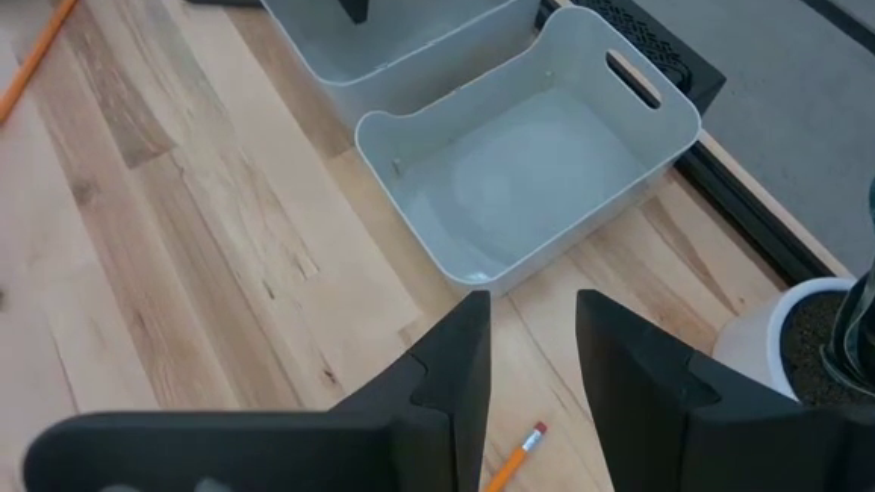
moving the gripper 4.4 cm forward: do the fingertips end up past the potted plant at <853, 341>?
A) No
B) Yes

A) No

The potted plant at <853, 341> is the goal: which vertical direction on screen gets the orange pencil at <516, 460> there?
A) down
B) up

B) up

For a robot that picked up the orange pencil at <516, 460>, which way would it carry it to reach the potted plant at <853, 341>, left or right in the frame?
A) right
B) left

A) right

